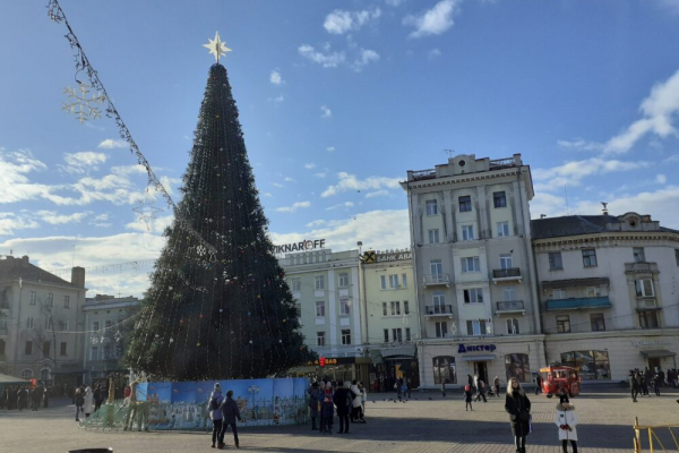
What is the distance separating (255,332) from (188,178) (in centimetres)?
714

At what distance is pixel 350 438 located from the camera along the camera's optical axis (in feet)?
56.5

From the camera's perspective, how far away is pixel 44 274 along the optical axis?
65.9 meters

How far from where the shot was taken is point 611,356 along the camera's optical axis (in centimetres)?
4519

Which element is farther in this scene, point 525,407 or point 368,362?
point 368,362

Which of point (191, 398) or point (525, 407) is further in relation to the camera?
point (191, 398)

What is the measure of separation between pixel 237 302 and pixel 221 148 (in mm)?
6592

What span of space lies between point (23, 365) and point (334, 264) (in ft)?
111

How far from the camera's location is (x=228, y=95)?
82.9 feet

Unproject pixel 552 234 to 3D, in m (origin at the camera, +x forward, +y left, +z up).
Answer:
(49.78, -18.43, -0.73)

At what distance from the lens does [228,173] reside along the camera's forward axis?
24.4m

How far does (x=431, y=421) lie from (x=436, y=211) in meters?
31.3

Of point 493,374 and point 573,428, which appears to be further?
point 493,374

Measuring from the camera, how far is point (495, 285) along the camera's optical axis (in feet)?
159

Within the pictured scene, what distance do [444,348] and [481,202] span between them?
42.4 feet

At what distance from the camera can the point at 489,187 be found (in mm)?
49844

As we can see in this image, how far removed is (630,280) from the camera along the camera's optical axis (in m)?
46.7

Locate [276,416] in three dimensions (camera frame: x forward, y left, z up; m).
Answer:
(21.72, 2.37, -7.14)

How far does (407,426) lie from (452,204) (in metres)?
32.6

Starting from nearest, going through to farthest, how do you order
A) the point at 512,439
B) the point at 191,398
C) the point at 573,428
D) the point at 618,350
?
1. the point at 573,428
2. the point at 512,439
3. the point at 191,398
4. the point at 618,350

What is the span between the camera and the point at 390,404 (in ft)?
110

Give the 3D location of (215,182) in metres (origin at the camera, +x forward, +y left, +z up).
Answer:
(24.45, 5.26, 1.85)

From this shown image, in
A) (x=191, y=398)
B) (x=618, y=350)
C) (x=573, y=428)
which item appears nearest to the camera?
(x=573, y=428)
